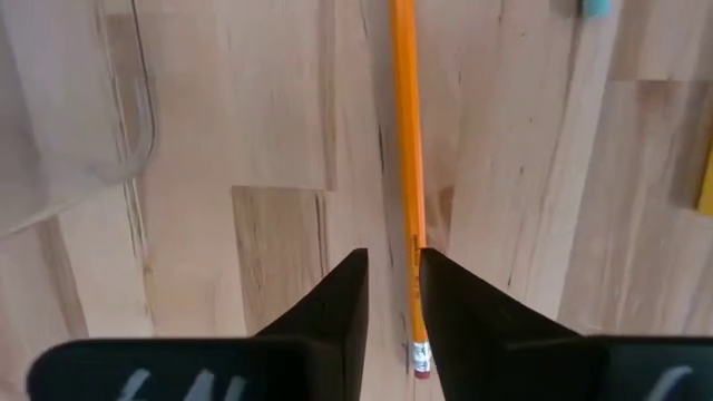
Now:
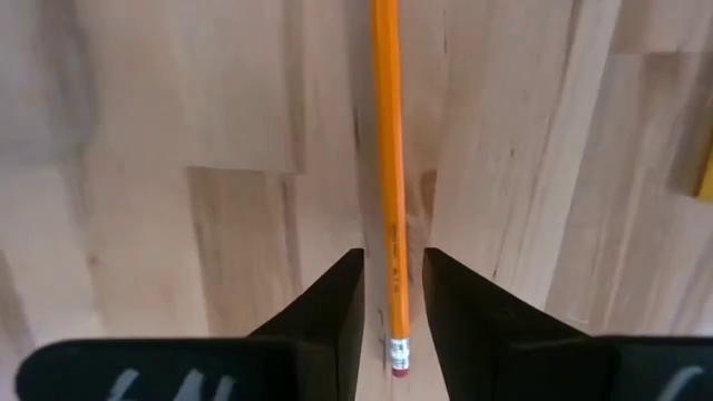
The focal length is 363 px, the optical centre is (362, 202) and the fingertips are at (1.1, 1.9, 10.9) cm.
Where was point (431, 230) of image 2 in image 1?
[449, 242]
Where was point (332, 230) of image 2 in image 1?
[359, 242]
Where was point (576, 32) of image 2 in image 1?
[576, 64]
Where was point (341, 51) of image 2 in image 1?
[368, 86]
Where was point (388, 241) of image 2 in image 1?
[409, 251]
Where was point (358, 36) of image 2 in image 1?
[382, 73]
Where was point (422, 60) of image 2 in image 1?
[439, 92]
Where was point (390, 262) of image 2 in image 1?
[411, 270]
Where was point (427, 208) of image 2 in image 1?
[445, 221]
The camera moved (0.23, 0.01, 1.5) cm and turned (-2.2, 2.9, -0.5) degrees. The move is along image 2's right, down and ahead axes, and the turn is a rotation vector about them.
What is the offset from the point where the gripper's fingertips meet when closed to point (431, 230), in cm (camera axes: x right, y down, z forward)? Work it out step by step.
Same point in image 1: (449, 242)
Lens distortion: small
Corrected for the turn = (449, 242) rotated by (2.2, -2.9, 0.5) degrees = (429, 228)
Disparity in x = 429 − 431 = -2 px, too small to triangulate
Estimated depth ≈ 12.8 cm
Right of the camera = (x − centre x) × depth ÷ focal length = (431 − 362) × 12.8 ÷ 363 = 2.4 cm
Down from the camera = (y − centre y) × depth ÷ focal length = (230 − 202) × 12.8 ÷ 363 = 1.0 cm
Offset = (right, down, depth) − fingertips = (2.4, 1.0, 12.8) − (1.1, 1.9, 10.9) = (1.3, -0.9, 1.9) cm
Would the fingertips close on that exact spot? no
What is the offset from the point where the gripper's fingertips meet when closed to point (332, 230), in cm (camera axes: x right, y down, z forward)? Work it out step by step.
Same point in image 1: (359, 242)
Lens distortion: small
Corrected for the turn = (359, 242) rotated by (2.2, -2.9, 0.5) degrees = (340, 228)
Disparity in x = 340 − 332 = 8 px, too small to triangulate
Estimated depth ≈ 13.2 cm
Right of the camera = (x − centre x) × depth ÷ focal length = (332 − 362) × 13.2 ÷ 363 = -1.1 cm
Down from the camera = (y − centre y) × depth ÷ focal length = (230 − 202) × 13.2 ÷ 363 = 1.0 cm
Offset = (right, down, depth) − fingertips = (-1.1, 1.0, 13.2) − (1.1, 1.9, 10.9) = (-2.2, -0.9, 2.3) cm
Would the fingertips close on that exact spot? no
